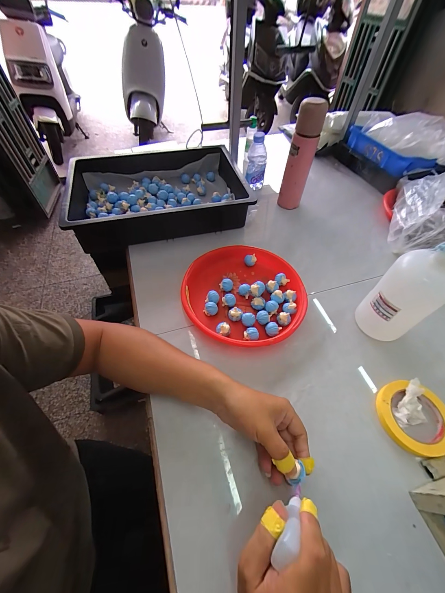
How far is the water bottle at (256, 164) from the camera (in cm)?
71.1
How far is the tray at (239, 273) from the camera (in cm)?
52.0
